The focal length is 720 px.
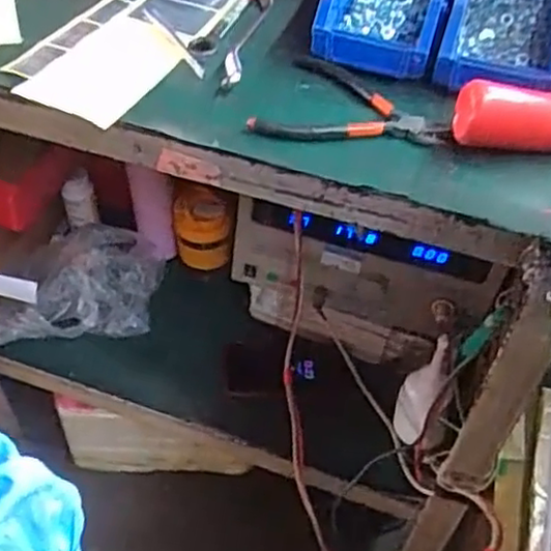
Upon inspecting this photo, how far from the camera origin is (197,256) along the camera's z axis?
3.362ft

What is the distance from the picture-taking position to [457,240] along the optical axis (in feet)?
1.797

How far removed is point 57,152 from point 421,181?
2.018 ft

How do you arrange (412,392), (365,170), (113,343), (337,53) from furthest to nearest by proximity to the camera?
(113,343)
(412,392)
(337,53)
(365,170)

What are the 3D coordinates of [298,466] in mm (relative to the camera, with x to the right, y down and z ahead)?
(28, 233, 885)

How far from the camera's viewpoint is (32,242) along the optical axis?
107.9 cm

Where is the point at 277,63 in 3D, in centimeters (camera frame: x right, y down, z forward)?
(0.1, -19.2, 64.8)

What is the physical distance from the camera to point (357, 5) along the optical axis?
0.676 m

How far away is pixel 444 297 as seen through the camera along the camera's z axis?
891 millimetres

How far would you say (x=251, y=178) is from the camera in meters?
0.565

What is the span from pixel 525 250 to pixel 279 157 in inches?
7.47

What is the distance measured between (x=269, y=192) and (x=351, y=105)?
0.344 ft

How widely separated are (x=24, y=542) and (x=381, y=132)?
16.07 inches

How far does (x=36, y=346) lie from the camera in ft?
2.985

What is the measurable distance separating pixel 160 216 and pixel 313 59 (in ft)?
1.413

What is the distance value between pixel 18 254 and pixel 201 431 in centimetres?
40.1

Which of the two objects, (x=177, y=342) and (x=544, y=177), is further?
(x=177, y=342)

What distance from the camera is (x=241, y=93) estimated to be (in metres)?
0.618

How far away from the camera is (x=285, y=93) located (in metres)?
0.620

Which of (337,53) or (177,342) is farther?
(177,342)

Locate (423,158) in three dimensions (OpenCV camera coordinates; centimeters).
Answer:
(11.2, -8.9, 55.7)

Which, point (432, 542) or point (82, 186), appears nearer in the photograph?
point (432, 542)

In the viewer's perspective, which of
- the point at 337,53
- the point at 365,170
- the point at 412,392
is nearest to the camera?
the point at 365,170
